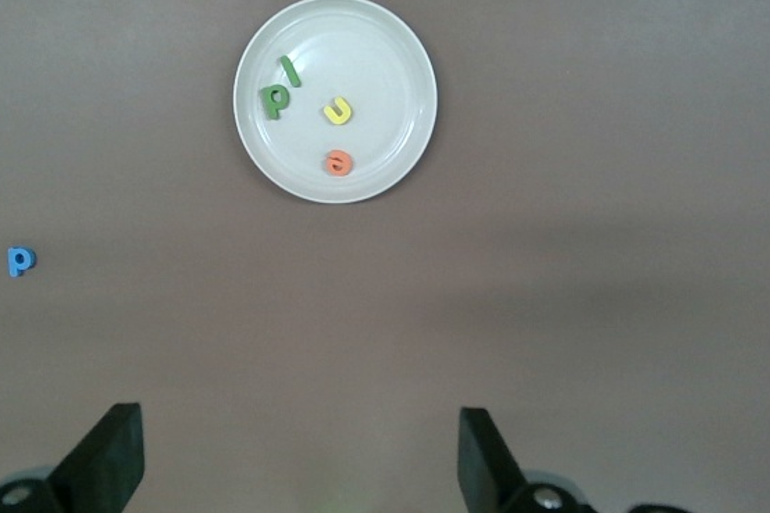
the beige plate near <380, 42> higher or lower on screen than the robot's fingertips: higher
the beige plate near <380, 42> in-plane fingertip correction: 5.3 centimeters to the right, 19.3 centimeters up
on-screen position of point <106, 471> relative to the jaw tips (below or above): below
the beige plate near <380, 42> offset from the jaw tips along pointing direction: 38.6 centimeters
